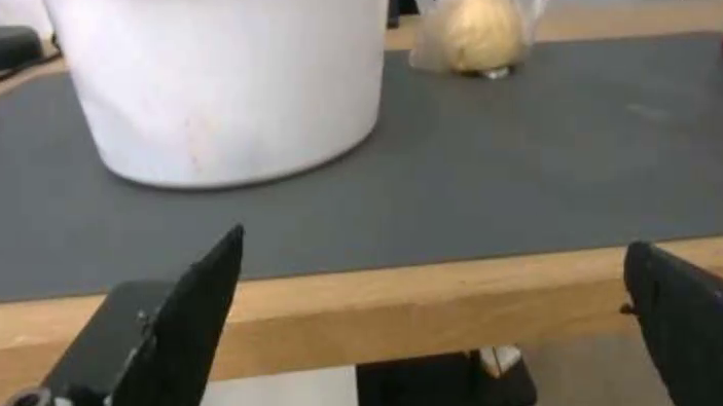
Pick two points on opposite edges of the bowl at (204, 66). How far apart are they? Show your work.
True size ≈ 18.2 cm
Endpoints: (72, 80), (384, 47)
Apparent size = sqrt((384 - 72)^2 + (80 - 47)^2) = 314 px
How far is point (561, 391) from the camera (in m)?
1.327
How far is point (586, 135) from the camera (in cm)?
34.2
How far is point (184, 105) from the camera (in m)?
0.261
